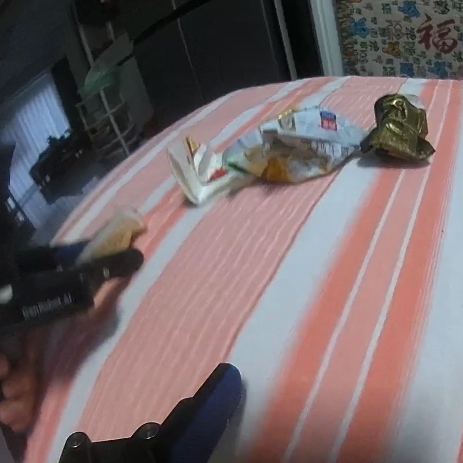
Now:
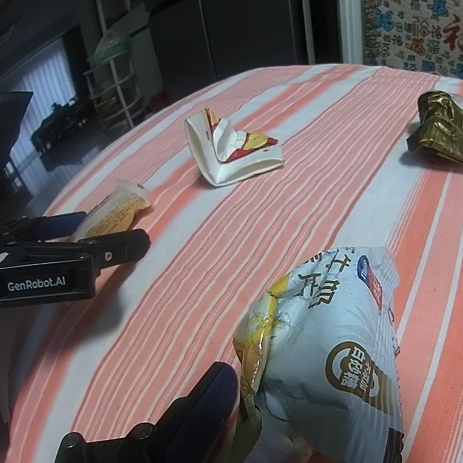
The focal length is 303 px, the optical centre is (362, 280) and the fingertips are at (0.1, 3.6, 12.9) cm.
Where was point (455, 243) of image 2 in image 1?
[402, 231]
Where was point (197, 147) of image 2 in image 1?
[179, 173]
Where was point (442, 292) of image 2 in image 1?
[386, 276]
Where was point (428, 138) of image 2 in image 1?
[378, 139]
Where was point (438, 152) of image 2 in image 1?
[389, 152]
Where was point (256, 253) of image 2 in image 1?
[230, 258]
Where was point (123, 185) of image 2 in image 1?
[120, 210]
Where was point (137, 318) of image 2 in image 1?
[137, 326]
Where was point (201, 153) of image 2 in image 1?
[183, 177]
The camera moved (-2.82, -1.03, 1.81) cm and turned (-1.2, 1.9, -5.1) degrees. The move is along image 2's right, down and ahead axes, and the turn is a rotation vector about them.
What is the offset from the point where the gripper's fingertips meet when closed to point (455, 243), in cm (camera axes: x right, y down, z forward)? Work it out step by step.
In image 1: (402, 231)
Lens distortion: small
Without the rotation = (402, 231) rotated by (1.2, -1.9, 5.1) degrees = (396, 228)
Disparity in x = 396 - 455 = -59 px
Pixels from centre = 396 - 362 = 34 px
Depth = (focal length * move right - pixels from centre * move ahead) / disparity = (303 * (-2.82) - 34 * 1.81) / (-59) = (-854.46 - 61.54) / (-59) = -916 / (-59) = 15.5 cm
Right of the camera: about 5.0 cm
Down from the camera: about -1.9 cm
From the fingertips = (right, down, depth) - fingertips = (5.0, -1.9, 15.5) - (0.1, 3.6, 12.9) = (4.9, -5.5, 2.6) cm
Would closing now pinch that exact spot? no
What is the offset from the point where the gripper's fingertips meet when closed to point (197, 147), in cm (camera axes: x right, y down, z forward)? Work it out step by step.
In image 1: (179, 173)
Lens distortion: too large to triangulate
Estimated depth: about 16.2 cm
Right of the camera: about -10.8 cm
Down from the camera: about -8.7 cm
From the fingertips = (right, down, depth) - fingertips = (-10.8, -8.7, 16.2) - (0.1, 3.6, 12.9) = (-10.9, -12.3, 3.3) cm
Would closing now pinch that exact spot? no
